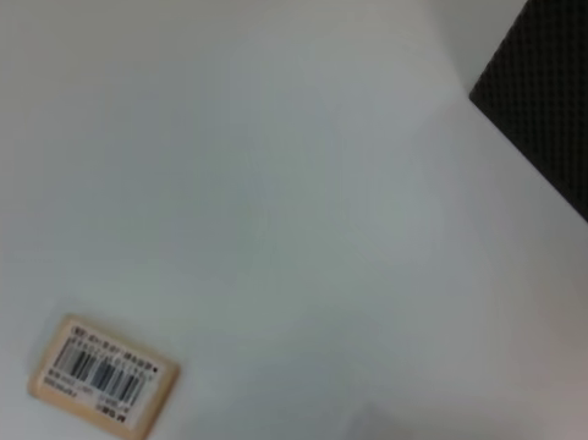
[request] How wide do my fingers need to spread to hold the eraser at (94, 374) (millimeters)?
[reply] 22 mm
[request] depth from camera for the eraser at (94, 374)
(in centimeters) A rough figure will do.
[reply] 19 cm
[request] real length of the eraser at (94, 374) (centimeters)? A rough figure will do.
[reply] 3 cm
